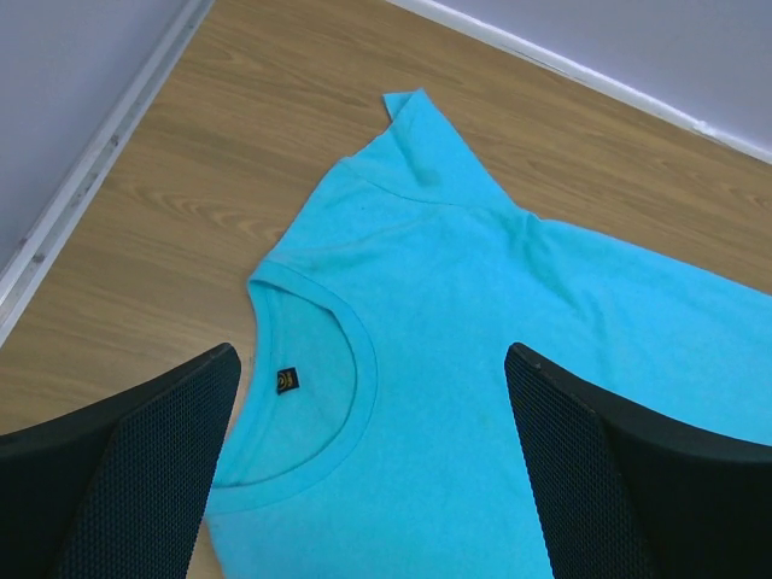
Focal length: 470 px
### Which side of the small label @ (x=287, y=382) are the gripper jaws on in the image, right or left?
right

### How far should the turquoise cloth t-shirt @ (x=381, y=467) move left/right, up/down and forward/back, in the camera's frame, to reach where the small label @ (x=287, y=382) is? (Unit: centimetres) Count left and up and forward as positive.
[7.1, 6.3, 0.3]

